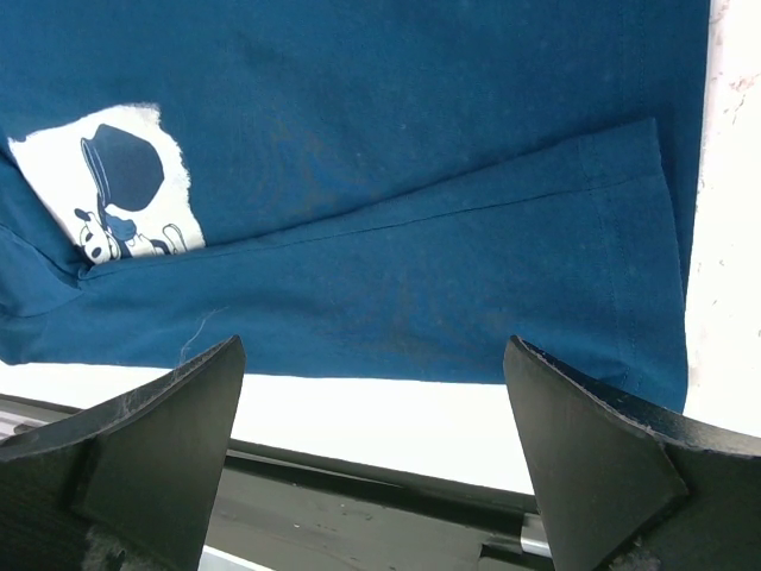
Where is the navy cloth near (x=410, y=202) left-right relative to the gripper fingers, and how far? [centimetres]
right by 1.8 cm
